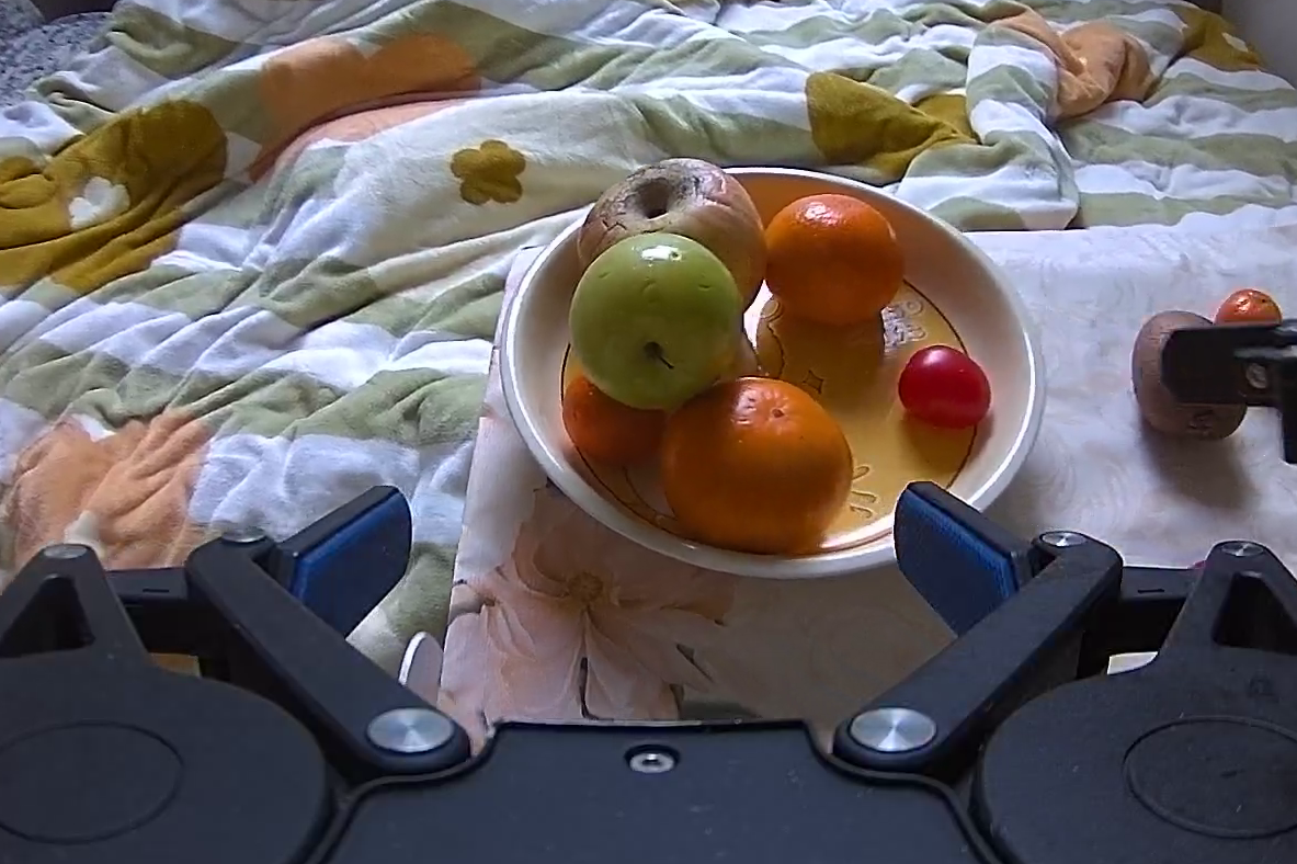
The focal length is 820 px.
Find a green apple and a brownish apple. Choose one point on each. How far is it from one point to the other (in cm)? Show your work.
Green apple: at (656, 318), depth ≈ 23.1 cm
Brownish apple: at (678, 204), depth ≈ 28.9 cm
Gap across the image ≈ 4.1 cm
Depth gap = 28.9 - 23.1 = 5.8 cm
Straight-line distance = √(gap across the image² + depth gap²) = √(4.1² + 5.8²) = 7.1 cm
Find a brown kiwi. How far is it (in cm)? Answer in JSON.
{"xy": [1156, 382], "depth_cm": 27.1}
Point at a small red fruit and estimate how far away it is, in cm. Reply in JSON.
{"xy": [944, 383], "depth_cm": 27.3}
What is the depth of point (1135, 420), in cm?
28.8
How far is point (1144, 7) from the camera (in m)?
1.004
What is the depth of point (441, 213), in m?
0.663
